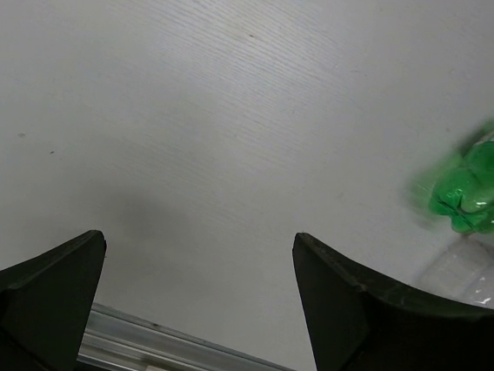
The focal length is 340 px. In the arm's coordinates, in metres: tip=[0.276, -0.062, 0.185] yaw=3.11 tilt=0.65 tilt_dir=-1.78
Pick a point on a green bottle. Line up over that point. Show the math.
Green bottle: pixel (463, 192)
Where the gripper would land: (180, 173)
Gap right in the image ≈ 0.242 m
Gap up in the image ≈ -0.012 m
Image right, in the arm's axes = (cos(yaw), sin(yaw)) = (cos(3.11), sin(3.11)) = (-1.000, 0.032)
Image up, in the arm's axes = (-sin(yaw), cos(yaw)) = (-0.032, -1.000)
Move = gap right * image right + gap up * image up = 0.242 * (-1.000, 0.032) + (-0.012) * (-0.032, -1.000) = (-0.242, 0.020) m
Target = tip + move = (0.276, -0.062) + (-0.242, 0.020) = (0.034, -0.042) m
Distance to move = sqrt((-0.242)^2 + 0.020^2) = 0.243 m
Lined up to begin with (within 0.02 m)? 0.243 >= 0.02, so no
